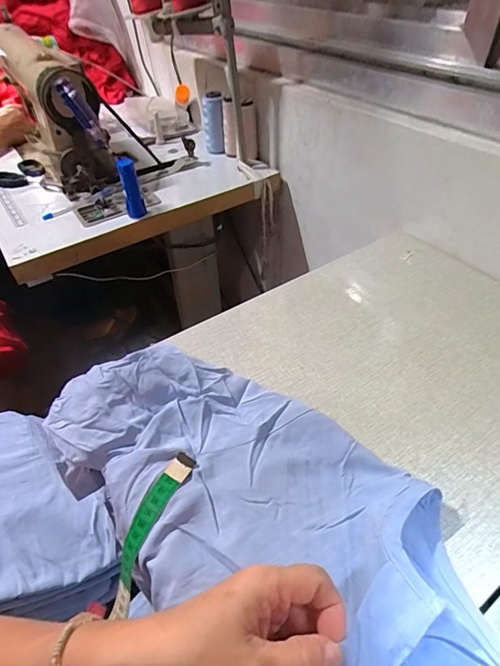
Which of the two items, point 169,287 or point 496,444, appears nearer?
point 496,444

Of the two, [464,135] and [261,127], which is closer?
[464,135]

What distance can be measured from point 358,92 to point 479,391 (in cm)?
51.2

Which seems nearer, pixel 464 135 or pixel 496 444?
pixel 496 444

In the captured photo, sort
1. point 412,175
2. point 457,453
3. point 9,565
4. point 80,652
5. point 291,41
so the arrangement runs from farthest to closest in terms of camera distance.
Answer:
1. point 291,41
2. point 412,175
3. point 9,565
4. point 457,453
5. point 80,652

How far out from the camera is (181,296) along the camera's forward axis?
990 mm

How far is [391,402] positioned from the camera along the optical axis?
0.42 metres

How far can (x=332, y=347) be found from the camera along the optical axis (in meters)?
0.48

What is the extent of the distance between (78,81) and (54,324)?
91.2 centimetres

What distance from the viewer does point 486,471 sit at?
36.2 centimetres

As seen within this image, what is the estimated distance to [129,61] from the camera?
1.26 metres

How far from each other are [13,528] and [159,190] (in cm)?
62.2

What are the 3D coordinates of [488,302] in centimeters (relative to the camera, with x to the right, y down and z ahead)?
(31.1, -4.0, 52.7)

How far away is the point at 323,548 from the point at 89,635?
6.54 inches

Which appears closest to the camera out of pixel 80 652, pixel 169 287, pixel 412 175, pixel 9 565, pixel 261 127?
pixel 80 652

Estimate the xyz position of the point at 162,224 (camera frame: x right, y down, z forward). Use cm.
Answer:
(-16.2, -20.1, 74.7)

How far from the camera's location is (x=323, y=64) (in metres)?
0.72

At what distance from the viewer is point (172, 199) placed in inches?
32.71

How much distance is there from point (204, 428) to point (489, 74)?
0.56 metres

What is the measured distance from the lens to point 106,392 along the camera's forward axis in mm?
399

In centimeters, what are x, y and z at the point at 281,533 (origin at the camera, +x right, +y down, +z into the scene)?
(2.5, 15.8, 31.9)

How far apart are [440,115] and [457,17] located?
0.12 meters

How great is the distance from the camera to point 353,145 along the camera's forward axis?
2.182ft
